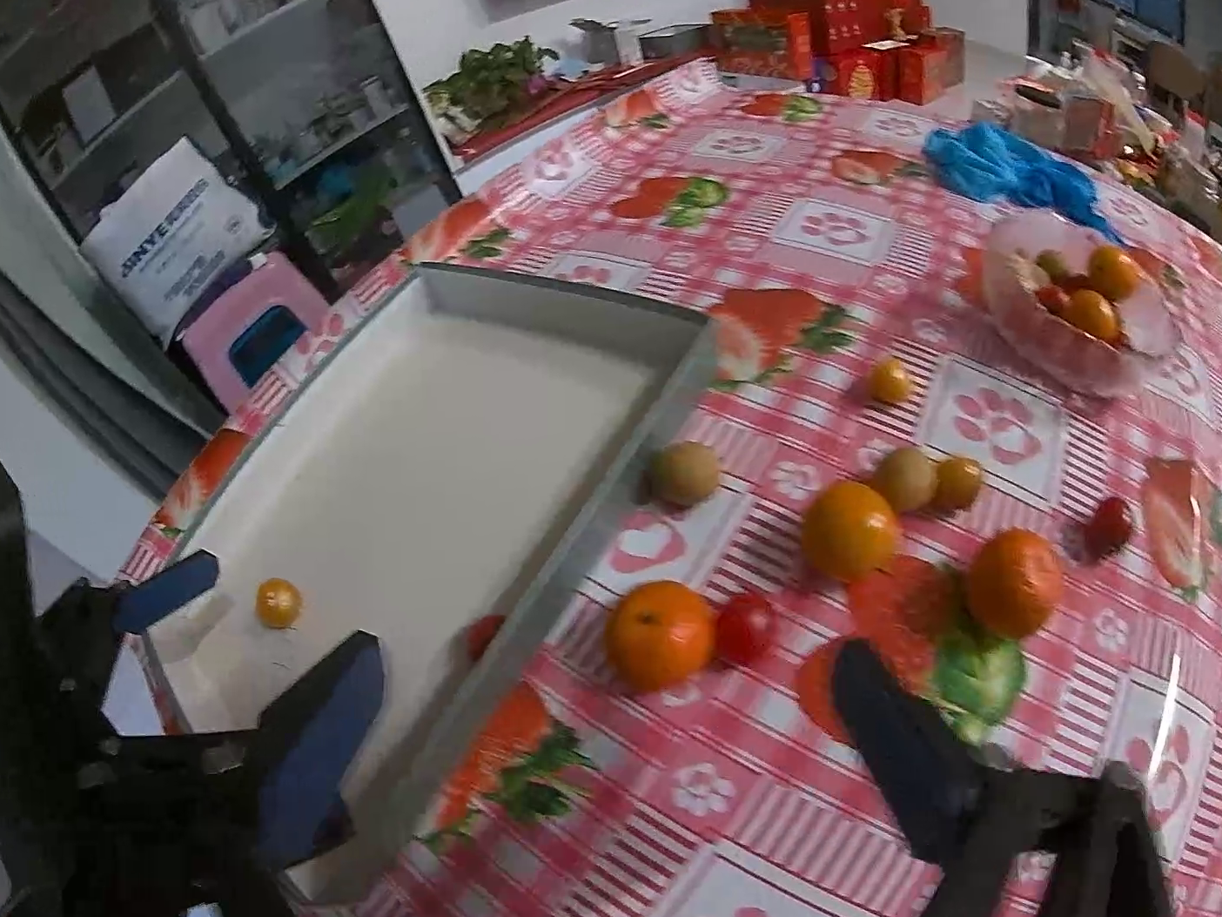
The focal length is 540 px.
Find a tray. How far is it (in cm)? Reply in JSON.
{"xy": [456, 465], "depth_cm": 25.9}
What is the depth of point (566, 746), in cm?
17.8
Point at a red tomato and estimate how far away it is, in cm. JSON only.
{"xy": [747, 626], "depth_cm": 16.8}
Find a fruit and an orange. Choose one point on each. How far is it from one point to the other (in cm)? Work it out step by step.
Fruit: pixel (848, 523), depth ≈ 16.7 cm
Orange: pixel (660, 634), depth ≈ 16.4 cm
Gap across the image ≈ 7.3 cm
Depth gap = 16.7 - 16.4 = 0.3 cm
Straight-line distance = √(gap across the image² + depth gap²) = √(7.3² + 0.3²) = 7.3 cm
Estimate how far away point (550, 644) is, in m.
0.202
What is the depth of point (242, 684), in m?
0.216
